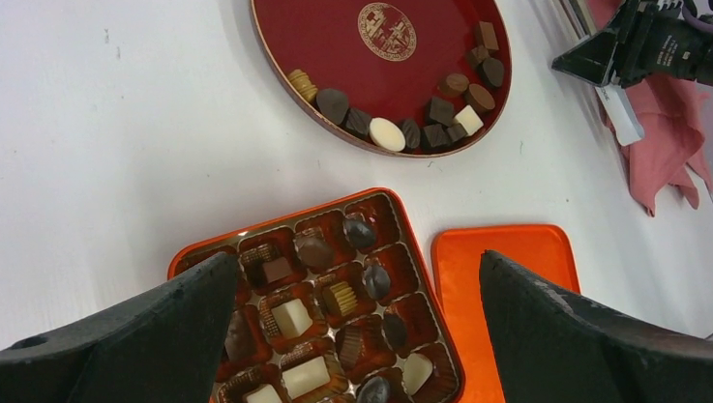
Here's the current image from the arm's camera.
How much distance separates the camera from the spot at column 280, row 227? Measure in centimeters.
The depth is 30.3 centimeters.
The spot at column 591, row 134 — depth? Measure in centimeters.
About 55.5 centimeters.
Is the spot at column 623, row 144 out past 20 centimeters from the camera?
Yes
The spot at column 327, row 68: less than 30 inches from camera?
Yes
